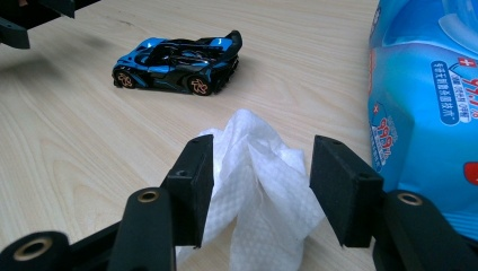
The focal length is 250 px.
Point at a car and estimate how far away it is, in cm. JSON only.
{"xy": [185, 66], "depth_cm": 22.4}
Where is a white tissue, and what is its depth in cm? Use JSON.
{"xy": [264, 252], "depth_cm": 10.5}
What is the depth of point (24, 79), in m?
0.317
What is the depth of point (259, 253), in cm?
10.5
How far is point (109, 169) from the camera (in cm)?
18.8
